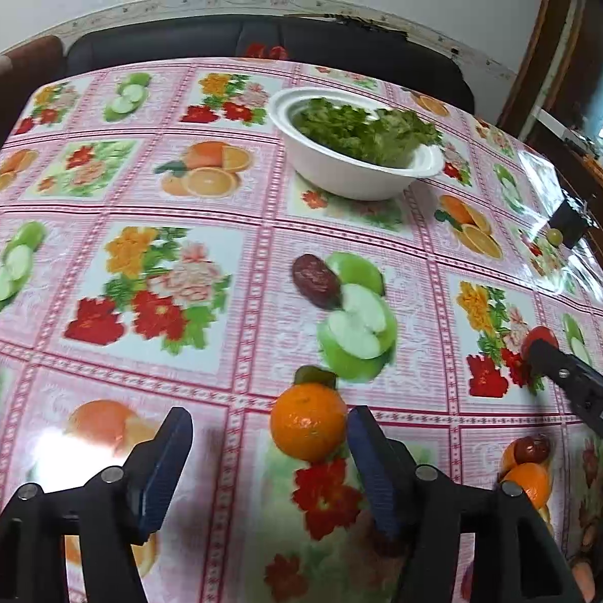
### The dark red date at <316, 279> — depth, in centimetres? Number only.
16.6

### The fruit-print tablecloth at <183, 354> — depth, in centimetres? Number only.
15.6

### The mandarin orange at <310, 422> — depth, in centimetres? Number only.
12.0

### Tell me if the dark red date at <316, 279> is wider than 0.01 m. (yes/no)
yes

